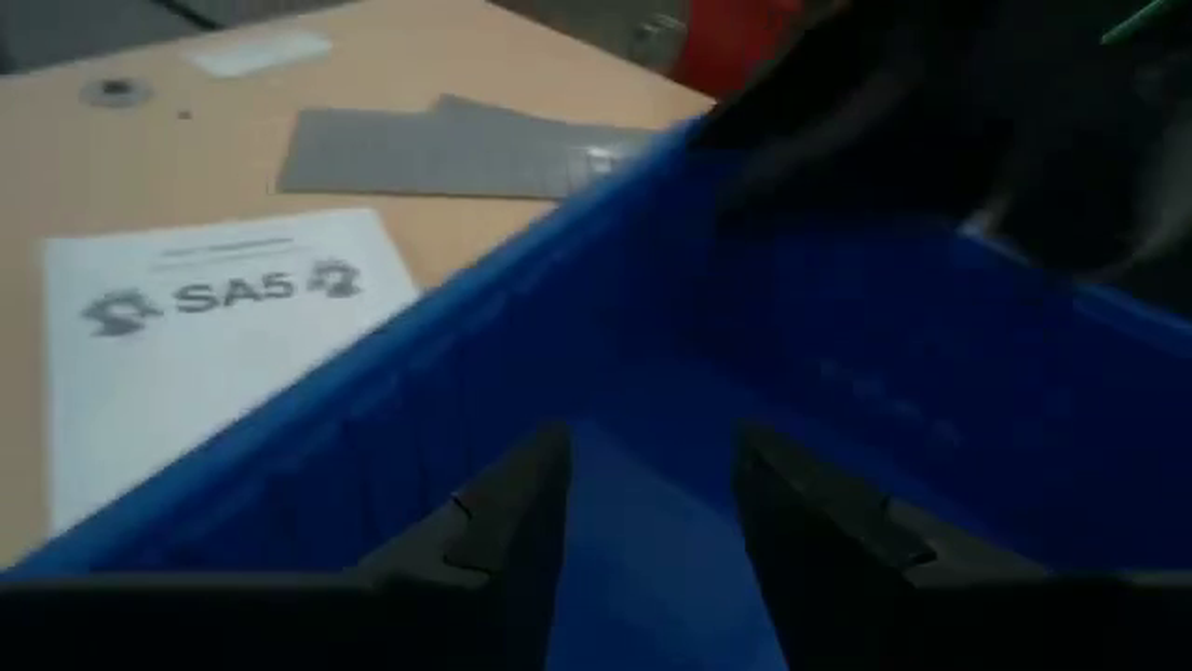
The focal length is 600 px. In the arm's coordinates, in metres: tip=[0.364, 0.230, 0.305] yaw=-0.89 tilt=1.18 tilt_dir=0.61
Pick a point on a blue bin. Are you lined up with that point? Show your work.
Blue bin: pixel (982, 383)
Spot straight below the gripper: below the picture
Error right in the picture ≈ 0.256 m
Error up in the picture ≈ 0.190 m
Picture right, in the arm's axes = (cos(yaw), sin(yaw)) = (cos(-0.89), sin(-0.89)) = (0.629, -0.777)
Picture up, in the arm's axes = (-sin(yaw), cos(yaw)) = (0.777, 0.629)
Move = error right · picture right + error up · picture up = 0.256 · (0.629, -0.777) + 0.190 · (0.777, 0.629) = (0.309, -0.079) m
Target = tip + move = (0.364, 0.230) + (0.309, -0.079) = (0.673, 0.151) m
Length of the move = √(0.309² + (-0.079)²) = 0.319 m
Lined up (within 0.02 m)? 0.319 ≥ 0.02, so no
